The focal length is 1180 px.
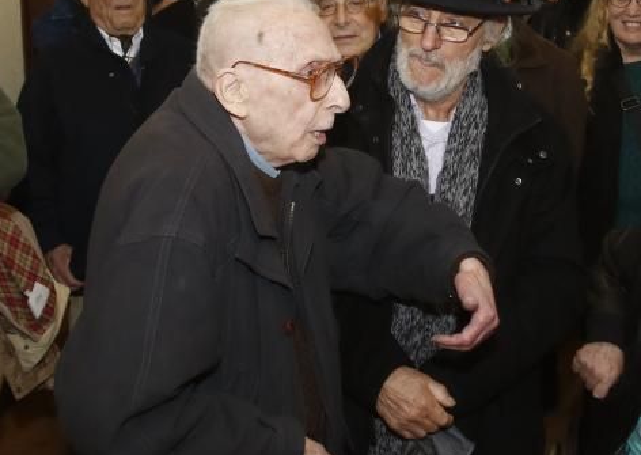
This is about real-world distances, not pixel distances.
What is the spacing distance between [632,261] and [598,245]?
1.13 meters

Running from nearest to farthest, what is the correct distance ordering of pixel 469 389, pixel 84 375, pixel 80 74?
pixel 84 375 < pixel 469 389 < pixel 80 74

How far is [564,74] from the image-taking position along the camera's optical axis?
3891mm

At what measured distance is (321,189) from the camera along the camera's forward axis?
232 centimetres

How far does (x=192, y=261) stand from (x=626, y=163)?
2.47m

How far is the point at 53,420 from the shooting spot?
5.07 meters

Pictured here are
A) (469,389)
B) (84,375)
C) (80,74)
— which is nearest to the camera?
(84,375)

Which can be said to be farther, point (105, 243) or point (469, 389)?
point (469, 389)

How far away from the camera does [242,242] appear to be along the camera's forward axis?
2.00 m

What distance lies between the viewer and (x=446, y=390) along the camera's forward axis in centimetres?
257

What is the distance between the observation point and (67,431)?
1962 mm

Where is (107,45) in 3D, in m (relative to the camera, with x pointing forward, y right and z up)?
(4.27, -0.76, 0.66)

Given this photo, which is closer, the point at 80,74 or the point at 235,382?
the point at 235,382

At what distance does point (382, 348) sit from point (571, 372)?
2.81 m

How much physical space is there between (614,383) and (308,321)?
92 cm

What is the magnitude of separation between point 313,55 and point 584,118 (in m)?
2.02

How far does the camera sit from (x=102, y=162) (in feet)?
13.6

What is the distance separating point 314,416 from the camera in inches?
88.0

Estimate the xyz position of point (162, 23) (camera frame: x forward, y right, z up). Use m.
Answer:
(4.89, -0.65, 0.84)

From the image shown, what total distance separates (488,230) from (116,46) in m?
2.07

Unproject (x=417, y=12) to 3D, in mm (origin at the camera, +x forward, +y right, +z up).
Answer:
(2825, 234, 518)

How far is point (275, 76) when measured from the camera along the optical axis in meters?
2.06

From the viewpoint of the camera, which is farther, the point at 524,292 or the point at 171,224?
the point at 524,292
